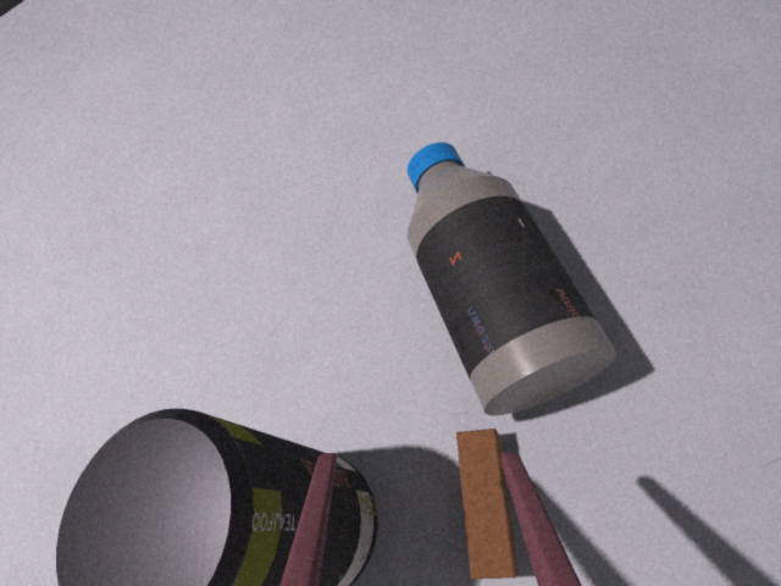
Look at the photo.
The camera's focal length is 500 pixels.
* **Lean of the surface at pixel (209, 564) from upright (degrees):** 89
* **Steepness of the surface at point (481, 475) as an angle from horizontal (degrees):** 0
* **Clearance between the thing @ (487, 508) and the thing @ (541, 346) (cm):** 0.6
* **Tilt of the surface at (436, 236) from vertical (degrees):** 56
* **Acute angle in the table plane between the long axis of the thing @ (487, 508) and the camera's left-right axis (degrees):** 87
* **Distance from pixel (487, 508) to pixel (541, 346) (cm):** 7.6
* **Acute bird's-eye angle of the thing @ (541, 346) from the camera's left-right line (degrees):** 70
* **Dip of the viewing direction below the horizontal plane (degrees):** 60
